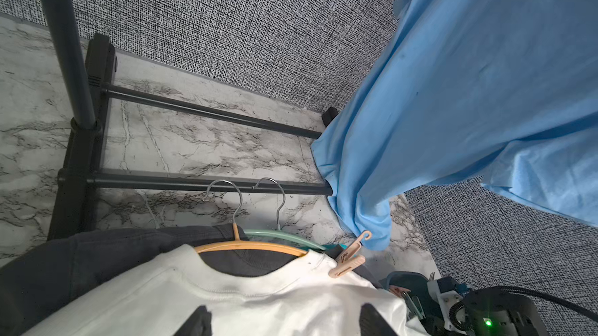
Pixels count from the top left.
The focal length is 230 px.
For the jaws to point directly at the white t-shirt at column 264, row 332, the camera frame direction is down.
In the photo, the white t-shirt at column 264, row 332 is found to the left of the gripper.
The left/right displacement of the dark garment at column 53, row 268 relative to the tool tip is 169 mm to the left.
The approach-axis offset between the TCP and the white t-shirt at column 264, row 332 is 76 mm.
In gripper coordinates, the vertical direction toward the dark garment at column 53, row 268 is down.
